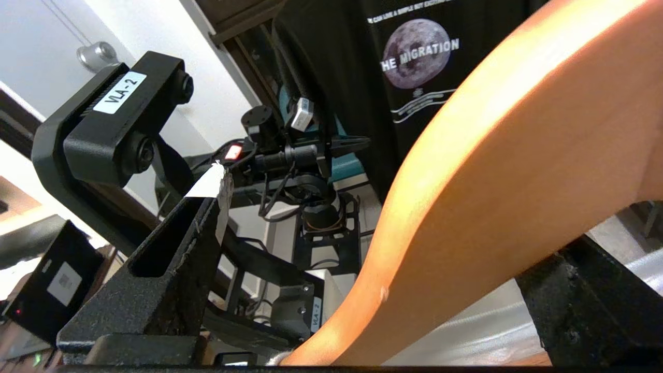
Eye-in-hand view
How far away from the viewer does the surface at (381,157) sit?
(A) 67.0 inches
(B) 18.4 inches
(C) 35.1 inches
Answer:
C
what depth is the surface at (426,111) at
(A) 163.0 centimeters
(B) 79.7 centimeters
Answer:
B
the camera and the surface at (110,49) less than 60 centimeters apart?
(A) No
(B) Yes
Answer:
A
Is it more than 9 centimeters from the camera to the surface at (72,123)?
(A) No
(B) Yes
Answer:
B
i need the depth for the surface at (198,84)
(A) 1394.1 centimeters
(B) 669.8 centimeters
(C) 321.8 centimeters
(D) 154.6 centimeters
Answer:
D
